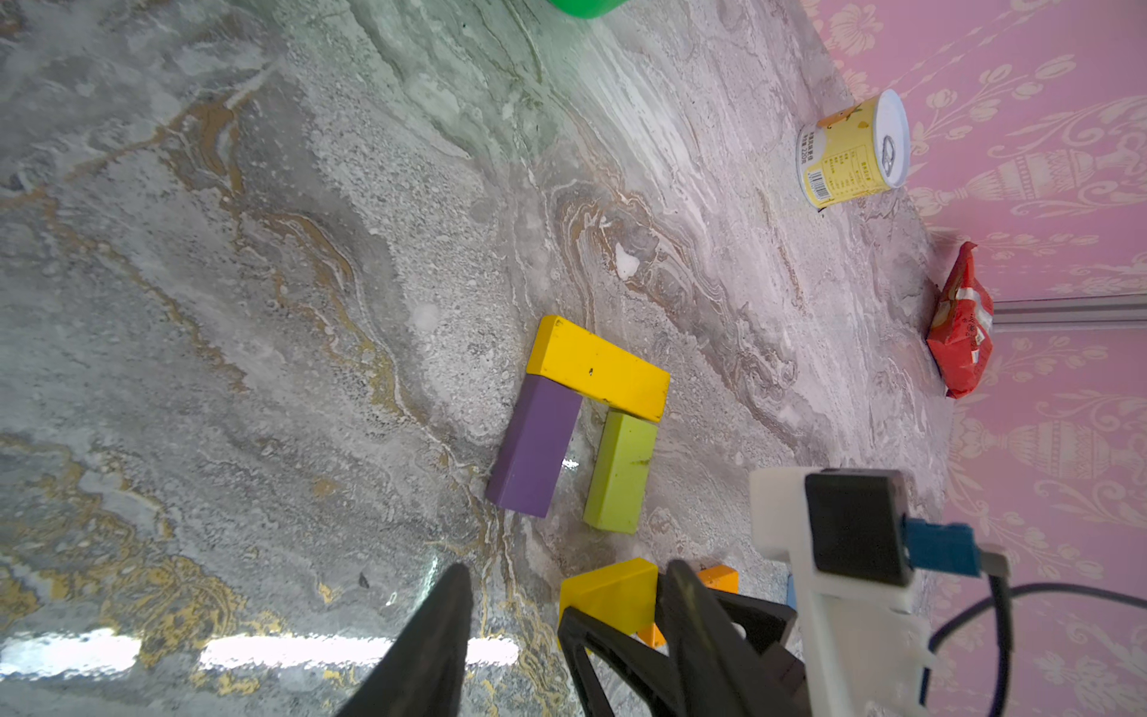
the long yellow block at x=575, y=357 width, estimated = 3.0cm
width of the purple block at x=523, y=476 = 3.1cm
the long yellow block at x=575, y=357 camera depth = 20.8cm
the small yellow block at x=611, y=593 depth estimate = 20.4cm
